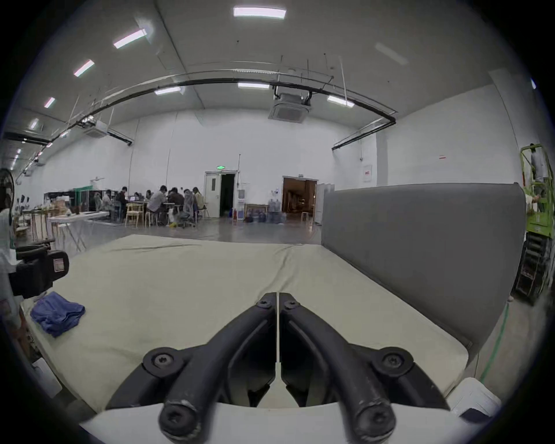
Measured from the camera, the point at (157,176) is 6.21 meters away.
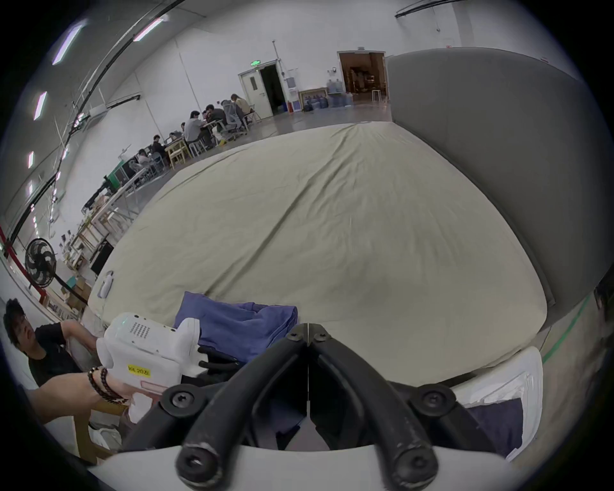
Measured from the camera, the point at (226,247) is 0.48 meters away.
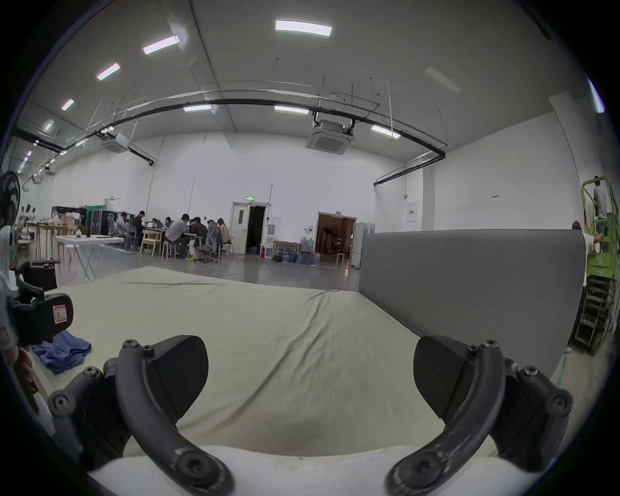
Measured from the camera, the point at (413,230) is 7.21 meters away.
